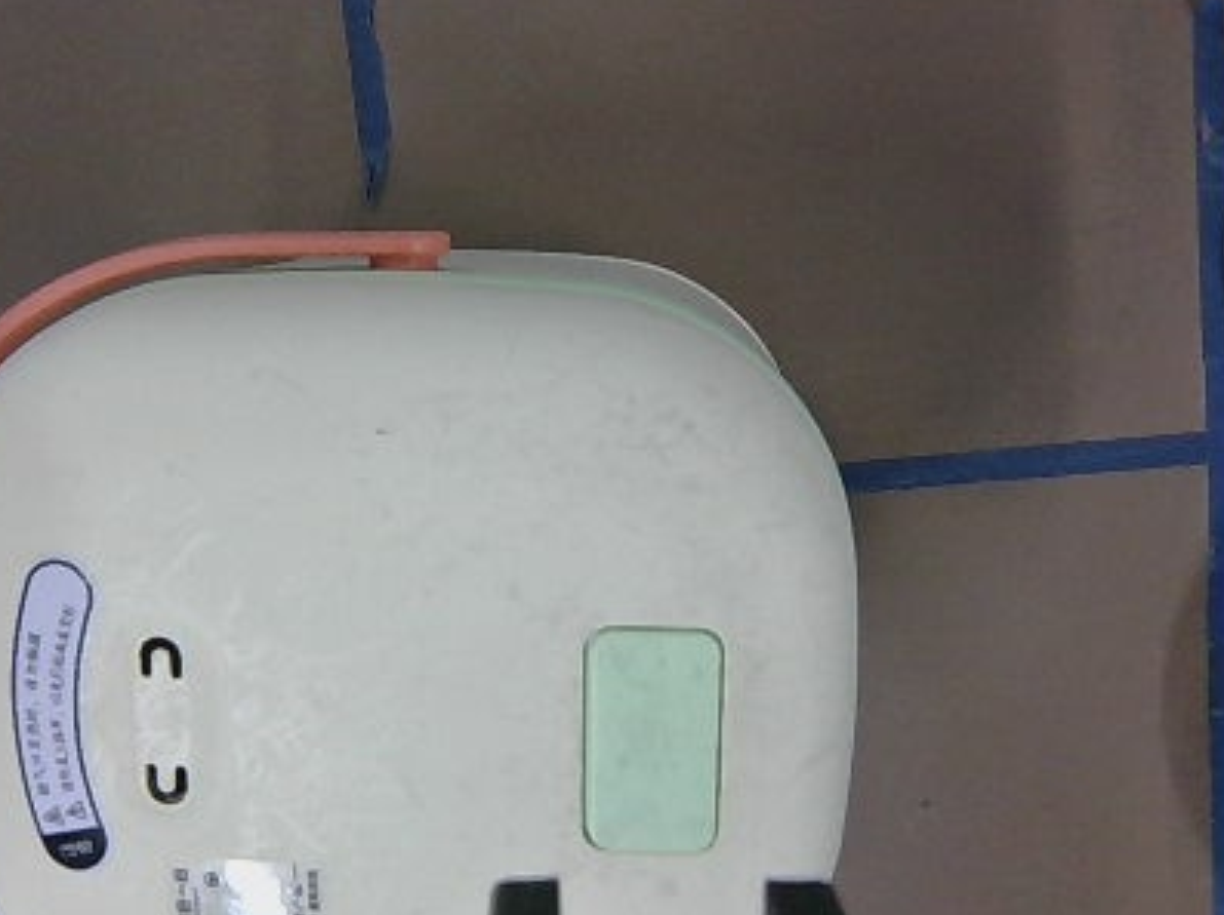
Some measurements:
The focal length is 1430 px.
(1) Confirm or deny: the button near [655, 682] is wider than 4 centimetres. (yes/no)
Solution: No.
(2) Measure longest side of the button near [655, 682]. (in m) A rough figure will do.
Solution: Approx. 0.04 metres.
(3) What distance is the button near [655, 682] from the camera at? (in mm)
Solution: Approx. 262 millimetres.
